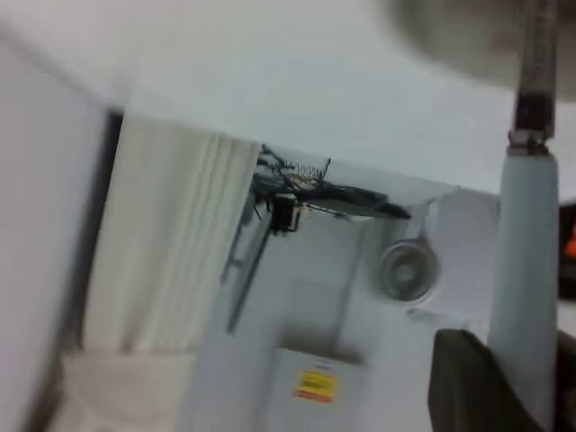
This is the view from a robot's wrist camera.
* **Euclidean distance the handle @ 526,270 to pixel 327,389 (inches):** 139
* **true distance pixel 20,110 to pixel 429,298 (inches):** 94
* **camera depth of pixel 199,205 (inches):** 31
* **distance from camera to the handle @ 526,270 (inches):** 4
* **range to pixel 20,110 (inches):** 21
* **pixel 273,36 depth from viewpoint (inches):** 15
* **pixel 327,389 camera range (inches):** 137
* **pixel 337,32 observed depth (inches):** 14
